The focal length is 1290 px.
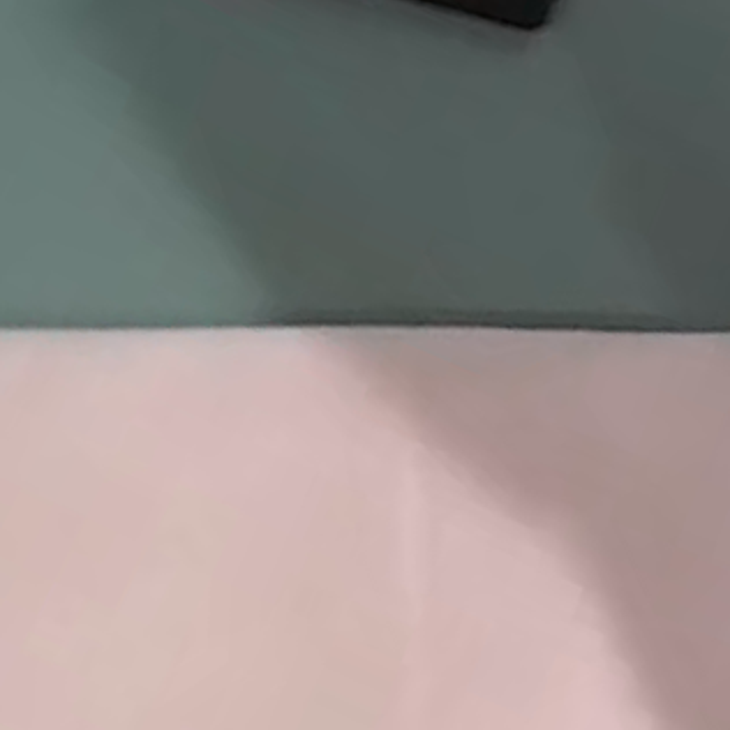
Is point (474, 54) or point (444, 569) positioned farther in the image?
point (474, 54)

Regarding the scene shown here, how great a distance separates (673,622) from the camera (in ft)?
1.212

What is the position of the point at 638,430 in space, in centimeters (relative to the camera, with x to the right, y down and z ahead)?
(8.1, 1.9, 38.6)

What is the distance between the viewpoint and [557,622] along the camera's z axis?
1.205 ft

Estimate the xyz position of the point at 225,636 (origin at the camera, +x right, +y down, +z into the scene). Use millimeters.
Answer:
(-39, 76, 366)

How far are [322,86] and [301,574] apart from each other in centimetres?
17.6

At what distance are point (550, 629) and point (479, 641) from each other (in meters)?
0.020

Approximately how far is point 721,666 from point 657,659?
19 millimetres

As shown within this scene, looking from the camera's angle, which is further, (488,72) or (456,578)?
(488,72)

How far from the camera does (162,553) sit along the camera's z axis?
14.56 inches

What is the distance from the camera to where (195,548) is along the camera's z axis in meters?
0.371

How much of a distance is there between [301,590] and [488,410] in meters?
0.077

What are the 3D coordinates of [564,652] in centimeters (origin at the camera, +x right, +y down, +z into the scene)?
(5.5, 8.0, 36.4)

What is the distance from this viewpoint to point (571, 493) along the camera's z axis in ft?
1.249

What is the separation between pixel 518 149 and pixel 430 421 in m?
0.123

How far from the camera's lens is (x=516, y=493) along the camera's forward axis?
0.380 m

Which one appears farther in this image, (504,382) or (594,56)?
(594,56)

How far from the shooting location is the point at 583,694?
0.361 meters

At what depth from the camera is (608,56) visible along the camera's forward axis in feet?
1.517

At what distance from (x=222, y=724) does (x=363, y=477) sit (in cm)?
7.9

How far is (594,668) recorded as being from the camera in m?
0.363
